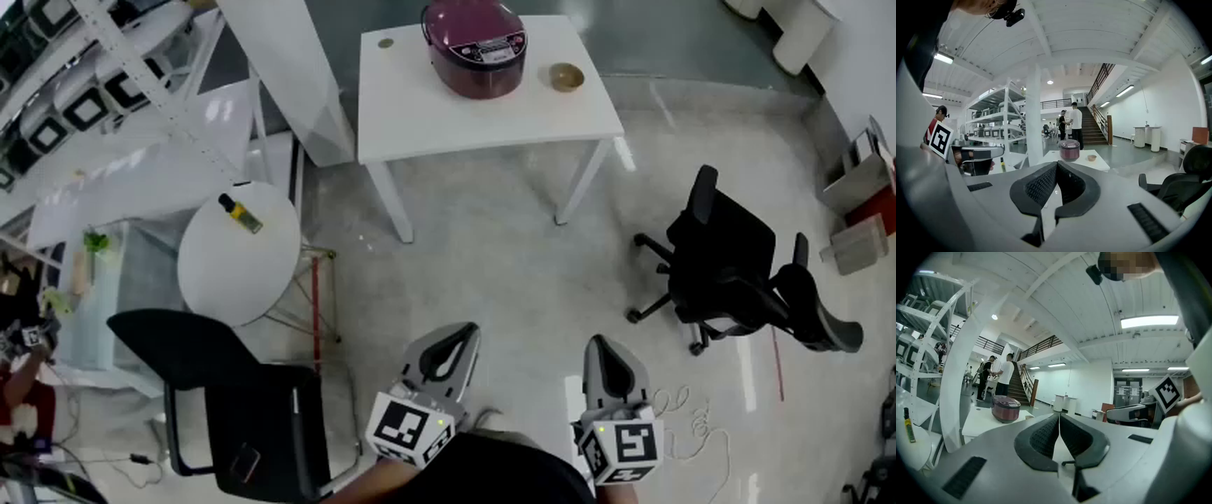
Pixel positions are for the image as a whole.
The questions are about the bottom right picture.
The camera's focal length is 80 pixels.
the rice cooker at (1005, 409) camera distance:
603 mm
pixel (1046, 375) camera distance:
5185 mm
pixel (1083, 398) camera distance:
3155 mm
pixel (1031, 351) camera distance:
5220 mm
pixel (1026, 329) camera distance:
6681 mm
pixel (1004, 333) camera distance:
5745 mm
